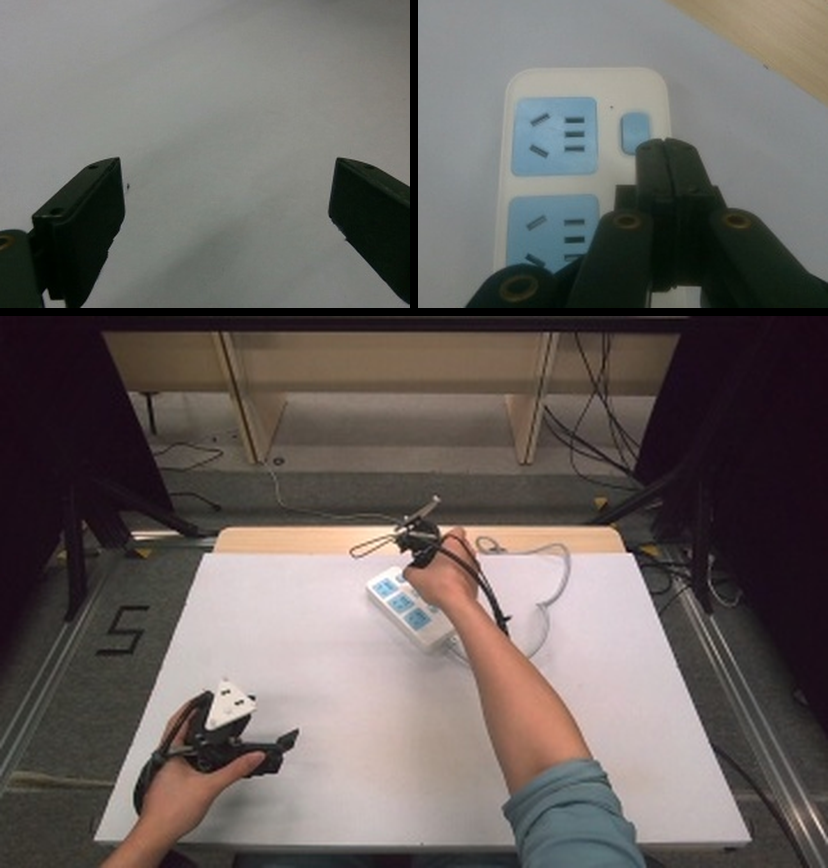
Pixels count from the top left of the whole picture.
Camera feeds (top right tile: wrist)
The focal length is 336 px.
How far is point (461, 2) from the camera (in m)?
0.192
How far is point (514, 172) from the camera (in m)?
0.134
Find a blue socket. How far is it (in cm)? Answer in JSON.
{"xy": [554, 136], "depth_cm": 13.9}
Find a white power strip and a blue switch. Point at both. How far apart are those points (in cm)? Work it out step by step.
White power strip: at (539, 184), depth ≈ 13.3 cm
Blue switch: at (636, 130), depth ≈ 14.3 cm
Offset across the image ≈ 4.4 cm
Depth offset = 14.3 - 13.3 = 1.0 cm
Straight-line distance = sqrt(offset across the image^2 + depth offset^2) = sqrt(4.4^2 + 1.0^2) = 4.5 cm
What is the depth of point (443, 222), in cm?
15.4
